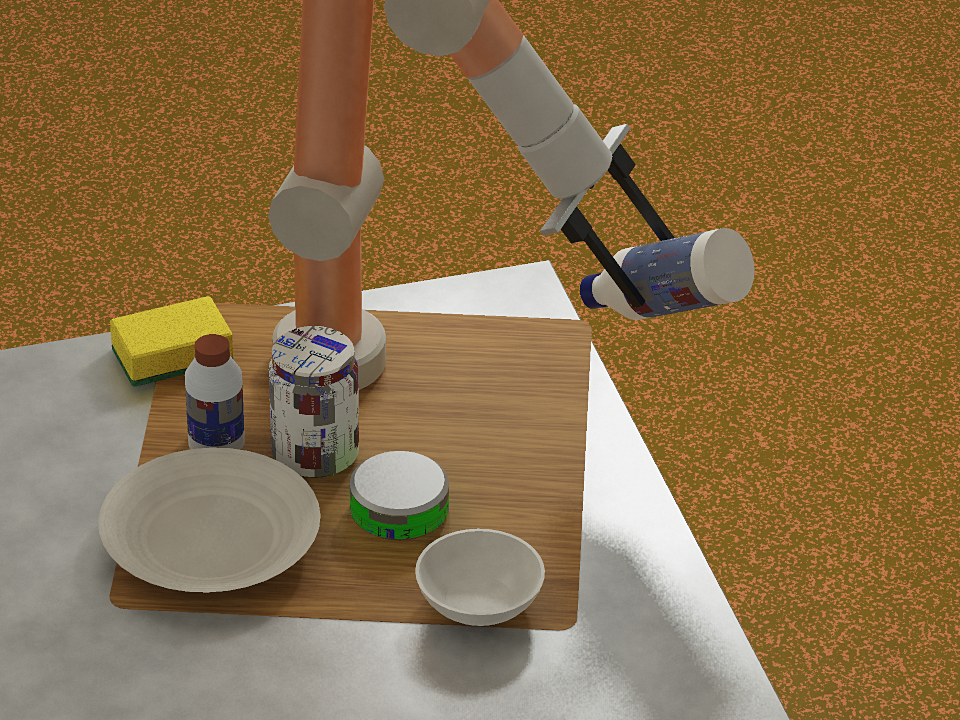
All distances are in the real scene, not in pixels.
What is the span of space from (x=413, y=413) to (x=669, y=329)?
1.13 m

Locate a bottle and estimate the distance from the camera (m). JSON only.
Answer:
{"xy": [677, 275], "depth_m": 2.736}

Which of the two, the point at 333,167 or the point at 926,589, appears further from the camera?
the point at 926,589

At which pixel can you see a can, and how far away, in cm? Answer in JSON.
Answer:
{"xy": [399, 495], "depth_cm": 276.5}

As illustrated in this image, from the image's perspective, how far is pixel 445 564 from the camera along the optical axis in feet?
8.94

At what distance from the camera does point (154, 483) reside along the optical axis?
2.80m

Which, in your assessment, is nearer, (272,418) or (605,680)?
(605,680)

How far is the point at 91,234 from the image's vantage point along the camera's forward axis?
13.587 feet

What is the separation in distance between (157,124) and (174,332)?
1438 millimetres

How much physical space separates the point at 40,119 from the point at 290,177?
1.59 m

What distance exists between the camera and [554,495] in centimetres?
282.2

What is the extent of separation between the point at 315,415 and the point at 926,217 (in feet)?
5.25

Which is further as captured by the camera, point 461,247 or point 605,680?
point 461,247

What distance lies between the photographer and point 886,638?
356.7 cm

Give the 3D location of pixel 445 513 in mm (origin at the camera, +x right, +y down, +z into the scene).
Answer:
(-29, 131, 2785)

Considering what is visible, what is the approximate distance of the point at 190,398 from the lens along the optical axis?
111.17 inches

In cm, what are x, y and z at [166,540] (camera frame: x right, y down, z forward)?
(-26.6, 15.3, 276.2)

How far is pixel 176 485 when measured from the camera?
2.81 metres

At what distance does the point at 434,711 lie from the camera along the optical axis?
2.61 meters
